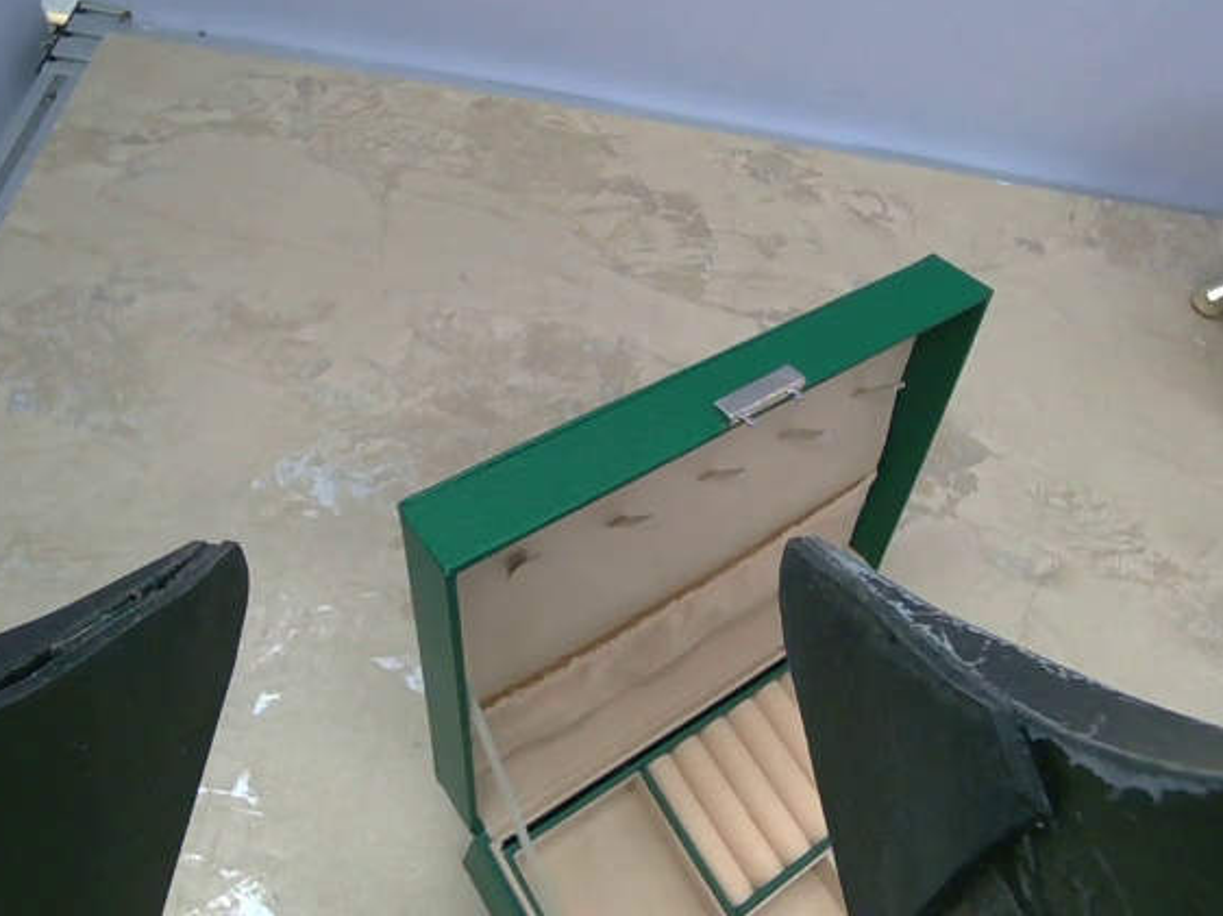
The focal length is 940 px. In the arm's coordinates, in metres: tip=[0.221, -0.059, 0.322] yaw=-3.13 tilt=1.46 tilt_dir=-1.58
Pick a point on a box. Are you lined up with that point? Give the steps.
Box: pixel (623, 769)
Going straight down, the gripper lands at: (421, 888)
Error right in the picture ≈ 0.076 m
Error up in the picture ≈ 0.037 m
Picture right, in the arm's axes = (cos(yaw), sin(yaw)) = (cos(-3.13), sin(-3.13)) = (-1.000, -0.012)
Picture up, in the arm's axes = (-sin(yaw), cos(yaw)) = (0.012, -1.000)
Move = error right × picture right + error up × picture up = 0.076 × (-1.000, -0.012) + 0.037 × (0.012, -1.000) = (-0.076, -0.038) m
Target = tip + move = (0.221, -0.059) + (-0.076, -0.038) = (0.145, -0.097) m
Distance to move = √((-0.076)² + (-0.038)²) = 0.085 m
Lined up (within 0.02 m)? 0.085 ≥ 0.02, so no
